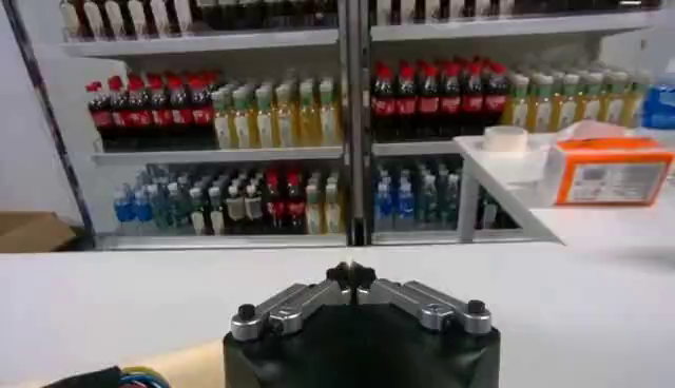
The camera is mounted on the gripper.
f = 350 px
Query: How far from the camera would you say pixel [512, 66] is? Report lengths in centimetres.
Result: 133.3 centimetres
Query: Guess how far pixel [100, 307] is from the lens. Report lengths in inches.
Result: 14.7 inches
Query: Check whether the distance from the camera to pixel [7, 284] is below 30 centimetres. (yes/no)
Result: No
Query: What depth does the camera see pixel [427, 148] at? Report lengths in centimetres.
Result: 115.4 centimetres
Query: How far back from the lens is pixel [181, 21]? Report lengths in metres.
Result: 1.090 metres
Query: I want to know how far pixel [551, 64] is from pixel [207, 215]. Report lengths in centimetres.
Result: 143.9 centimetres
